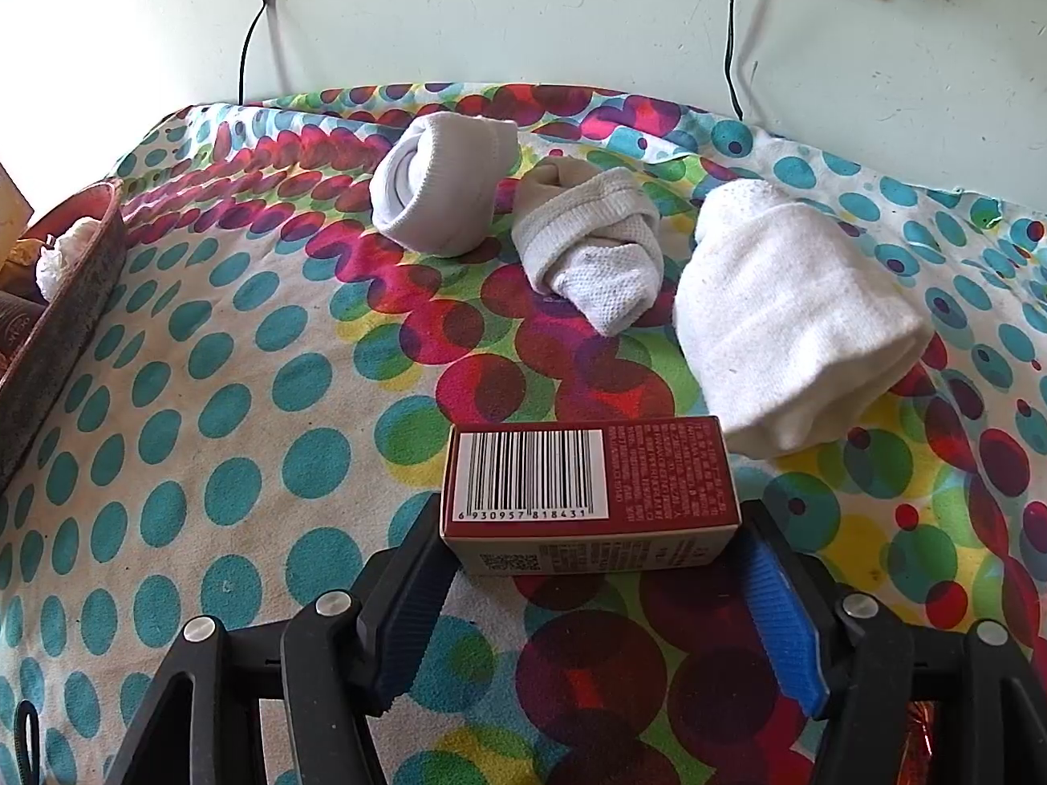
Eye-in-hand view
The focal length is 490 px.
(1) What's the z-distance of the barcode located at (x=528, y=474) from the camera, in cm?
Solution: about 10.2 centimeters
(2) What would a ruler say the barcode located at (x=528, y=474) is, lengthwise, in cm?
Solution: about 3.2 centimeters
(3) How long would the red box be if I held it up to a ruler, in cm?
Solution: about 6.2 centimeters
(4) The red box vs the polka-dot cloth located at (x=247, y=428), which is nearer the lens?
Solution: the red box
